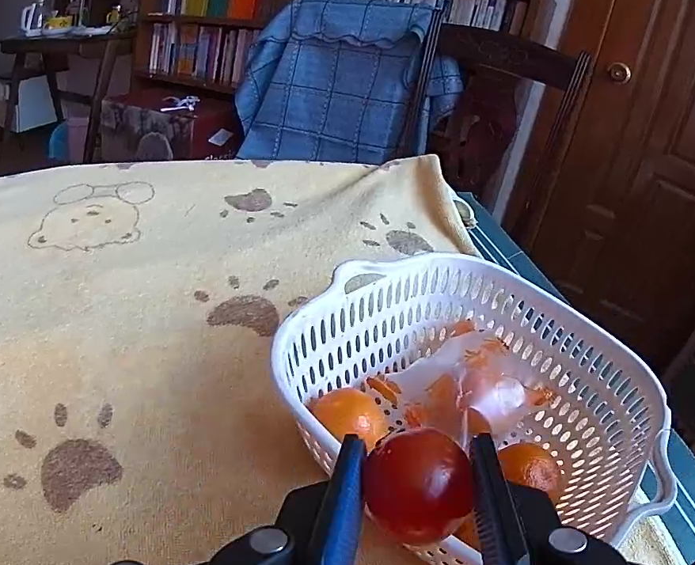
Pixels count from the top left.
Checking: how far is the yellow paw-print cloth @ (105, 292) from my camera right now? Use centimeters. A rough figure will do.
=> 30 centimeters
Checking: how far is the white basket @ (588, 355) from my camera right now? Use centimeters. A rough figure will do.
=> 24 centimeters
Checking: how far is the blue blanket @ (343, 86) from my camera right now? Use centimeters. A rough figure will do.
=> 126 centimeters
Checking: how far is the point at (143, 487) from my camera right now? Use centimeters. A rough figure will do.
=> 20 centimeters
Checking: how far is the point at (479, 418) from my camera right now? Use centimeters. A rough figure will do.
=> 22 centimeters
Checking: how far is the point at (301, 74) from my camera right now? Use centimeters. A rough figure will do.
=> 130 centimeters
